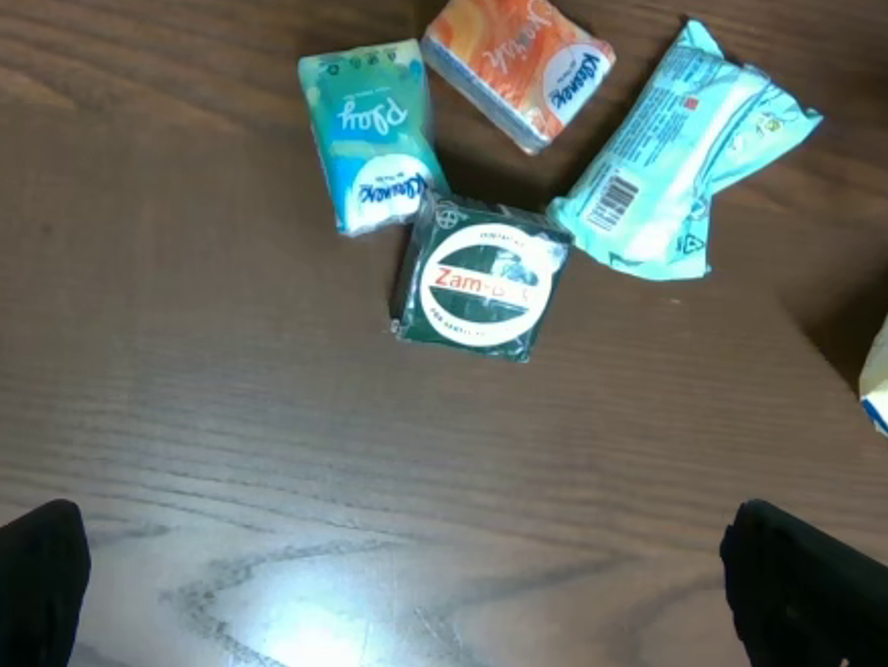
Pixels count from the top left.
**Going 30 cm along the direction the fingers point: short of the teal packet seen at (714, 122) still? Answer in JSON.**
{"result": false}

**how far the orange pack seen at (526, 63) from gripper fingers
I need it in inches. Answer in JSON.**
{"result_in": 9.4}

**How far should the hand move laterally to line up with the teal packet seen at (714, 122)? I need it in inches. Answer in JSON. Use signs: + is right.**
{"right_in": 5.4}

